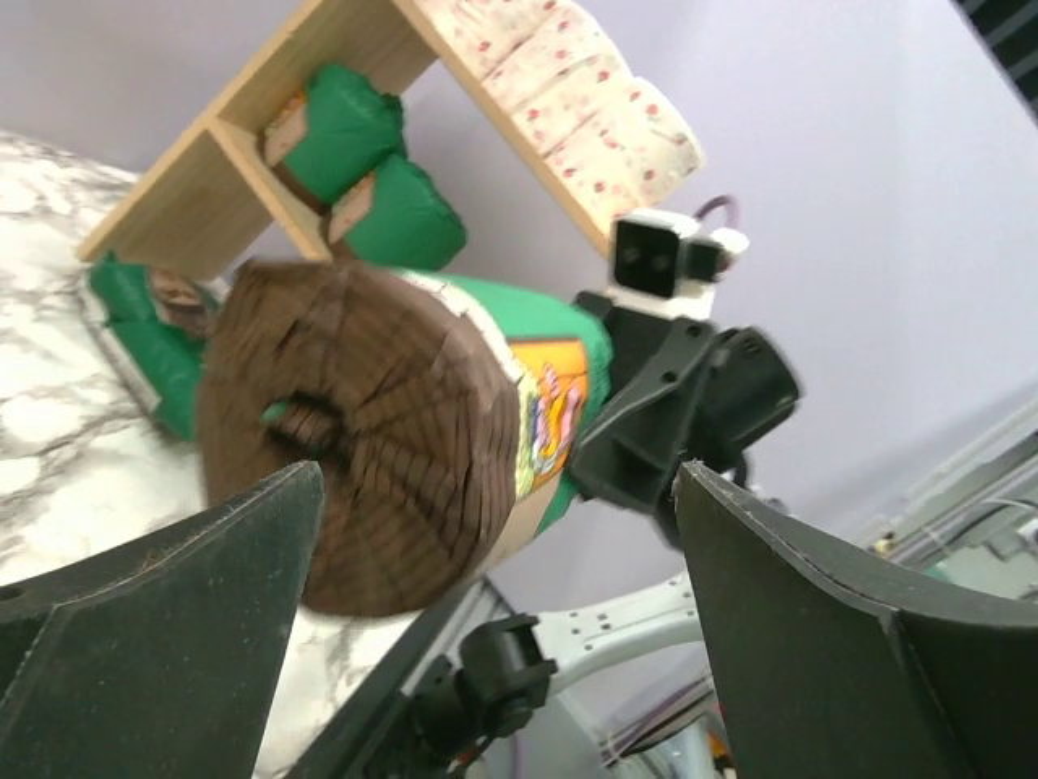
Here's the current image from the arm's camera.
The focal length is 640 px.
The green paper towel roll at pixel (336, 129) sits 24.4 in from the camera.
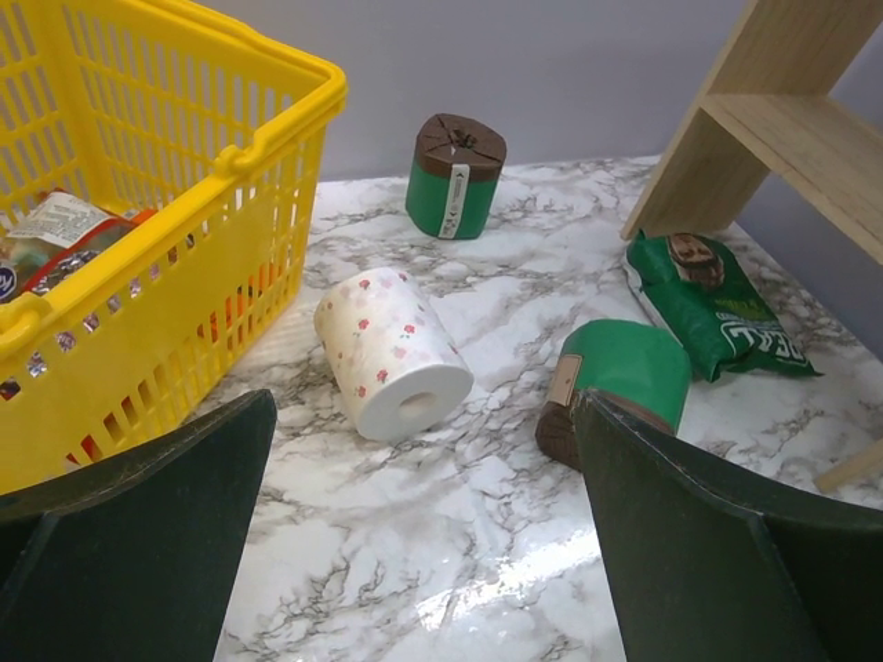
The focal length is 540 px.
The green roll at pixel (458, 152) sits 24.3 in from the camera.
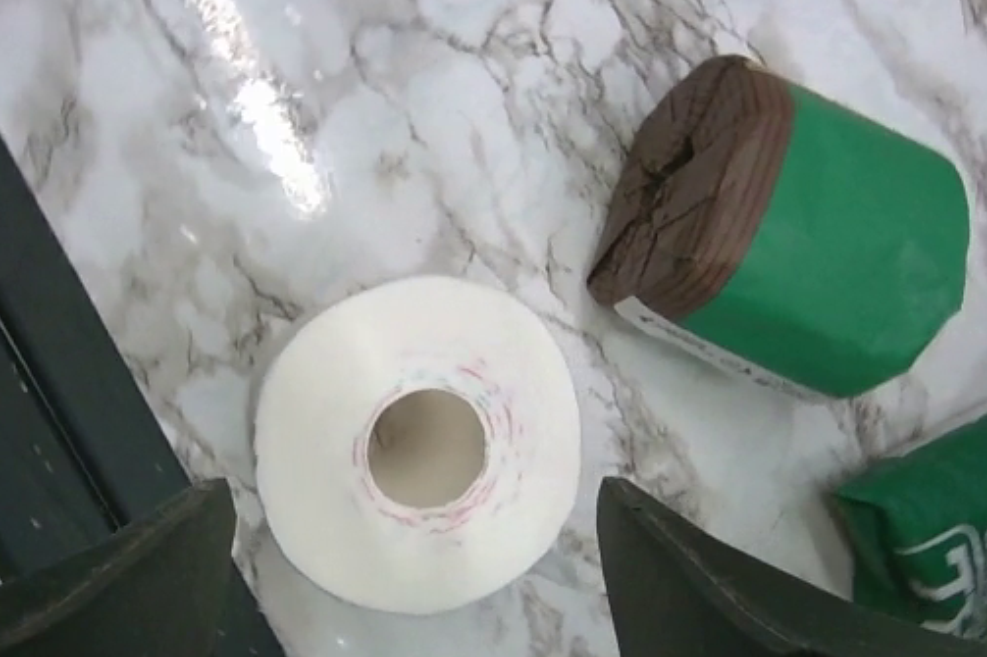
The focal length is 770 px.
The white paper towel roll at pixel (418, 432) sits 9.8 in from the camera.
